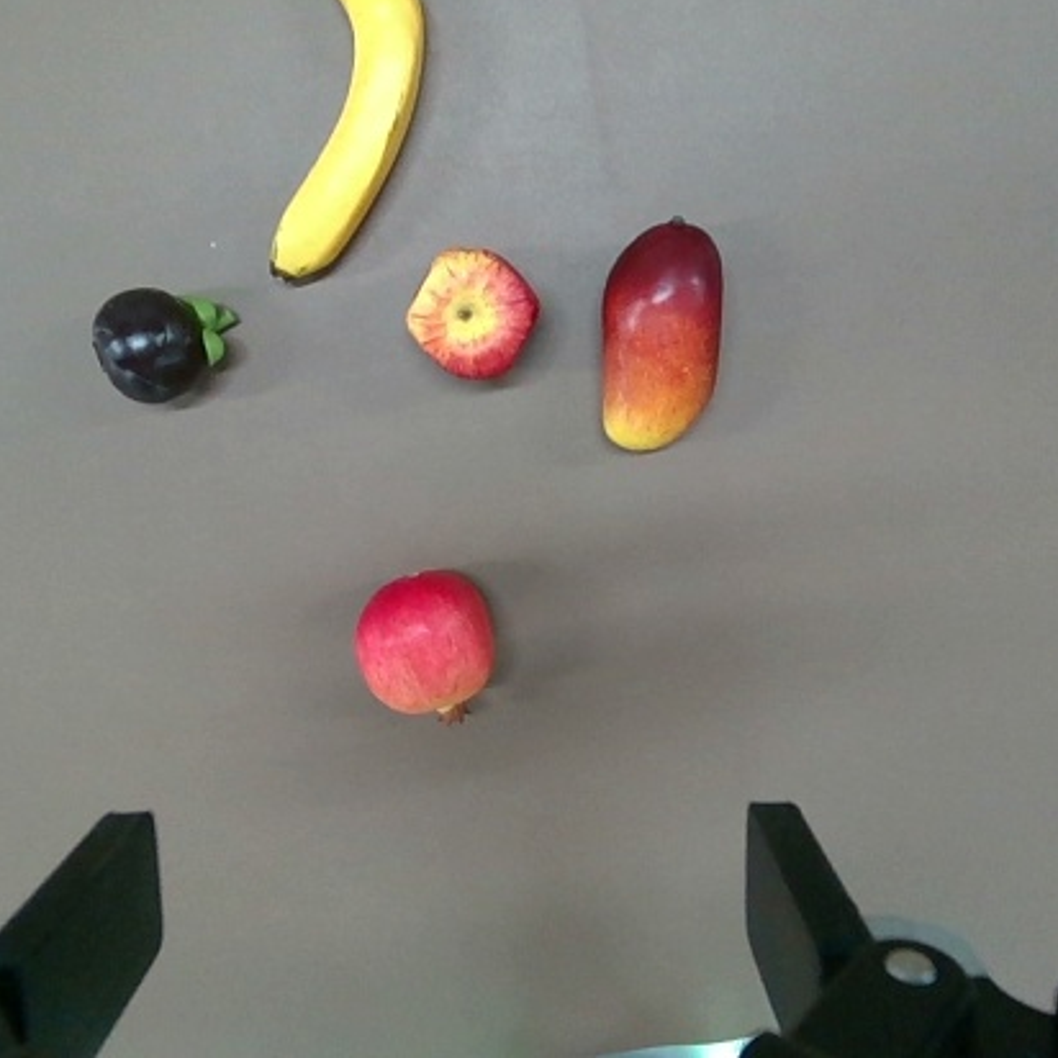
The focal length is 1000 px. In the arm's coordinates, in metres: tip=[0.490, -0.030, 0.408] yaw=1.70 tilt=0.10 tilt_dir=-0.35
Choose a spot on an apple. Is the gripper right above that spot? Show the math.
Apple: at (476, 314)
Spot straight below the gripper: (535, 436)
Offset right in the picture ≈ -0.027 m
Offset up in the picture ≈ 0.072 m
Picture right, in the arm's axes = (cos(yaw), sin(yaw)) = (cos(1.70), sin(1.70)) = (-0.129, 0.992)
Picture up, in the arm's axes = (-sin(yaw), cos(yaw)) = (-0.992, -0.129)
Move = offset right × picture right + offset up × picture up = -0.027 × (-0.129, 0.992) + 0.072 × (-0.992, -0.129) = (-0.068, -0.036) m
Target = tip + move = (0.490, -0.030) + (-0.068, -0.036) = (0.422, -0.066) m
Distance to move = √((-0.068)² + (-0.036)²) = 0.077 m
Lined up (within 0.02 m)? 0.077 ≥ 0.02, so no
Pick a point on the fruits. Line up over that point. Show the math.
Fruits: at (427, 643)
Spot straight below the gripper: (535, 436)
Offset right in the picture ≈ -0.059 m
Offset up in the picture ≈ -0.101 m
Picture right, in the arm's axes = (cos(yaw), sin(yaw)) = (cos(1.70), sin(1.70)) = (-0.129, 0.992)
Picture up, in the arm's axes = (-sin(yaw), cos(yaw)) = (-0.992, -0.129)
Move = offset right × picture right + offset up × picture up = -0.059 × (-0.129, 0.992) + (-0.101) × (-0.992, -0.129) = (0.108, -0.045) m
Target = tip + move = (0.490, -0.030) + (0.108, -0.045) = (0.598, -0.075) m
Distance to move = √(0.108² + (-0.045)²) = 0.117 m
Lined up already (within 0.02 m)? 0.117 ≥ 0.02, so no
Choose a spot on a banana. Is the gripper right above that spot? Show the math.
Banana: at (355, 96)
Spot straight below the gripper: (535, 436)
Offset right in the picture ≈ -0.087 m
Offset up in the picture ≈ 0.184 m
Picture right, in the arm's axes = (cos(yaw), sin(yaw)) = (cos(1.70), sin(1.70)) = (-0.129, 0.992)
Picture up, in the arm's axes = (-sin(yaw), cos(yaw)) = (-0.992, -0.129)
Move = offset right × picture right + offset up × picture up = -0.087 × (-0.129, 0.992) + 0.184 × (-0.992, -0.129) = (-0.171, -0.110) m
Target = tip + move = (0.490, -0.030) + (-0.171, -0.110) = (0.319, -0.140) m
Distance to move = √((-0.171)² + (-0.110)²) = 0.203 m
Lined up (within 0.02 m)? 0.203 ≥ 0.02, so no
